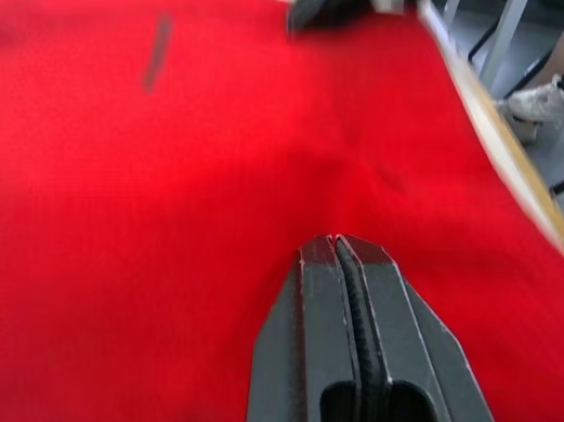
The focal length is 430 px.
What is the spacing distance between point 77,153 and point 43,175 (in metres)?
0.010

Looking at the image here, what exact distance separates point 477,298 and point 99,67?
0.464ft

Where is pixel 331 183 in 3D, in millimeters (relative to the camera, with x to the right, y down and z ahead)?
(14, -8, 117)

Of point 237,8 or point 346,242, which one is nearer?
point 346,242

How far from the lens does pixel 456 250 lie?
10.3 centimetres

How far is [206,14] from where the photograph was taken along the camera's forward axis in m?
0.189

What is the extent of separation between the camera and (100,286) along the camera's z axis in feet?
0.303

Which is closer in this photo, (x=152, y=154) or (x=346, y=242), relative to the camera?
(x=346, y=242)

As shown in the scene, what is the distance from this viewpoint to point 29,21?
0.179 metres

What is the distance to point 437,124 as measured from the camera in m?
0.144

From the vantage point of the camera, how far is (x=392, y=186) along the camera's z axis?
119mm

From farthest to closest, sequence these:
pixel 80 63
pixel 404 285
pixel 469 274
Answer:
pixel 80 63, pixel 469 274, pixel 404 285

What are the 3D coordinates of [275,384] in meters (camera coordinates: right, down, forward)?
(-0.001, 0.024, 0.059)

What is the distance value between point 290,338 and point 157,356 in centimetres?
3.4

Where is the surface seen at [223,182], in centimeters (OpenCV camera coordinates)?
(-1.5, -0.7, 11.0)

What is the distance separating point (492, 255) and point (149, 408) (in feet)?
0.271

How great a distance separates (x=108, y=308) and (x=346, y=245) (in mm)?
52

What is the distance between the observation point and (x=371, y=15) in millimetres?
206

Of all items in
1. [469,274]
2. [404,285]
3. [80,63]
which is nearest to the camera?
[404,285]

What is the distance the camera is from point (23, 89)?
144 mm

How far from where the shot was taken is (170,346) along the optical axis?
0.086m

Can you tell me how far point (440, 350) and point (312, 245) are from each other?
0.031 metres

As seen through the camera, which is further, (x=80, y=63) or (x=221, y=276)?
(x=80, y=63)
